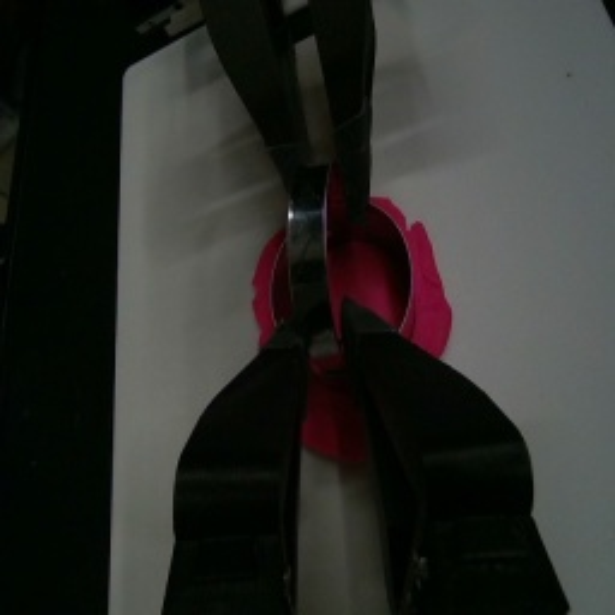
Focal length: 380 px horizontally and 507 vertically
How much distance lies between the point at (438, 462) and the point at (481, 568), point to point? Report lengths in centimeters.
1.5 cm
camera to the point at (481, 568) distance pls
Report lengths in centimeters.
6.5 cm
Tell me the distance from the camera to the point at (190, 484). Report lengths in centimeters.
7.1 cm
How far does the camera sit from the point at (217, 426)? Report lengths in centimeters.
8.4 cm
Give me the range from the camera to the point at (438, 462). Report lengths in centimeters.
7.2 cm
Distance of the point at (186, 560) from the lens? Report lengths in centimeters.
6.8 cm
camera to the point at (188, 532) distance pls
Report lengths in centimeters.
7.0 cm
